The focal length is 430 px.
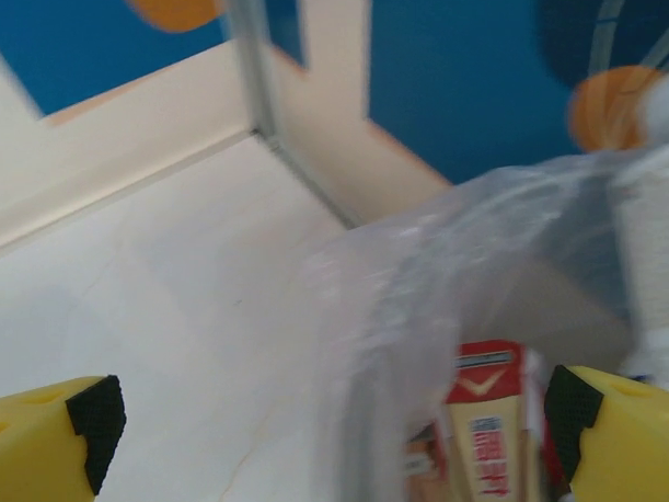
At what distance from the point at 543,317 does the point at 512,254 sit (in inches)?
3.20

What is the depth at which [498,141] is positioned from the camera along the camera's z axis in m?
0.323

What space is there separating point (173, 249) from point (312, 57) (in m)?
0.283

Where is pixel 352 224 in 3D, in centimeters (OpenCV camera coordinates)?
(2.2, -3.4, 54.4)

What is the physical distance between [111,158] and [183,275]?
213 mm

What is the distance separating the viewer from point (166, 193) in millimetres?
586

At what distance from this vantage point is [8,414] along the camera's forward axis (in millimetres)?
72

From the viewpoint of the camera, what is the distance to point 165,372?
0.438 m

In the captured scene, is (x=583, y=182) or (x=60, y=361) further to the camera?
(x=60, y=361)

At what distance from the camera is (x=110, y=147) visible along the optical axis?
0.567 m

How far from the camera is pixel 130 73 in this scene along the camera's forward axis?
1.713 ft

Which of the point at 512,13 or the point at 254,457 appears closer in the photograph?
the point at 512,13

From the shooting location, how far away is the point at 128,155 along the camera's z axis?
23.22 inches

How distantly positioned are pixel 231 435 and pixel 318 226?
257mm

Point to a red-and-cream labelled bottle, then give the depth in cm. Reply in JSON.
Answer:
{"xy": [486, 422], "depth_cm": 22.1}

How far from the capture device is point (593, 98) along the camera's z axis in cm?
24.6

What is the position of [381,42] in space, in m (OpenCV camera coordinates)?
(0.041, -0.183, 0.374)

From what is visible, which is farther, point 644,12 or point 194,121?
point 194,121
